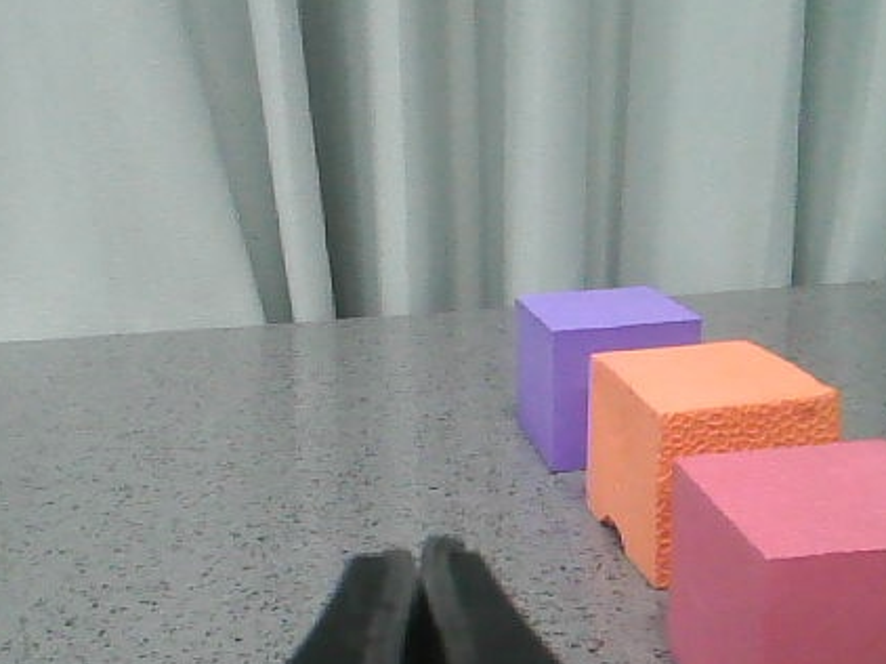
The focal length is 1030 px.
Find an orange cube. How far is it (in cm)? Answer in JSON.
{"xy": [666, 406], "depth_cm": 31.3}
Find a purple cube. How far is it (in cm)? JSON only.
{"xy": [563, 324], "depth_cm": 40.8}
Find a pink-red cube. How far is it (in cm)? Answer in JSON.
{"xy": [842, 606], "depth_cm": 22.8}
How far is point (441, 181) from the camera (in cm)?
67.5
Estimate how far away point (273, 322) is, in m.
0.683
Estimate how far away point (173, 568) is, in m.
0.353
